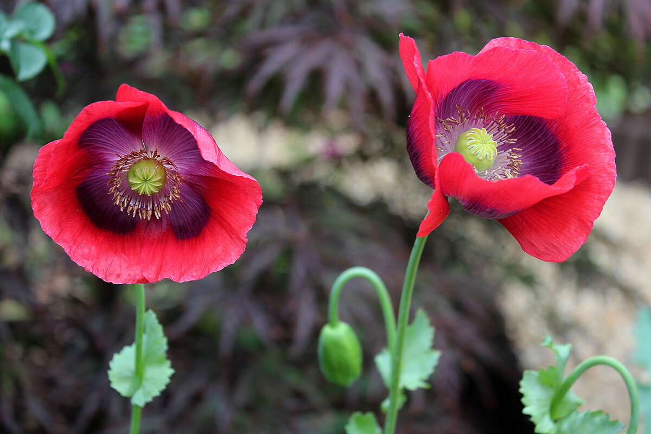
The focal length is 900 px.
What's the 3D distance the green seed pod at x=339, y=354 to the green leaf at x=151, y=365?

10.0 centimeters.

Which is at less depth: the red poppy flower at x=142, y=194 or the green seed pod at x=339, y=354?

The red poppy flower.

How long is it, the ring of stamen at x=492, y=129?

3.8 centimeters.

Looking at the picture, what's the actual width of the red poppy flower at x=142, y=194?

8.1 centimeters.

What is the longest dimension of the green seed pod at x=339, y=354?

2.8 centimeters.

Is the dark purple flower center at x=144, y=178's width under 3 centimeters? Return a boolean.

False

